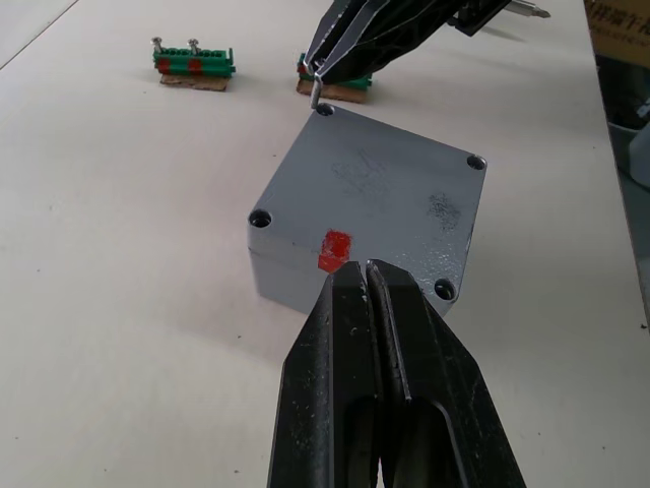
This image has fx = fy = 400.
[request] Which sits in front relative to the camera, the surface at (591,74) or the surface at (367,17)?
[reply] surface at (367,17)
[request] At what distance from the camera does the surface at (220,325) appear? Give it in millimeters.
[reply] 174
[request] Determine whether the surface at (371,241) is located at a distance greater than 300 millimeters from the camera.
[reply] no
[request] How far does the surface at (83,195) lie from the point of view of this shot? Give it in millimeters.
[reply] 203
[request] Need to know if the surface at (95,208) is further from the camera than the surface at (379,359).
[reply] yes
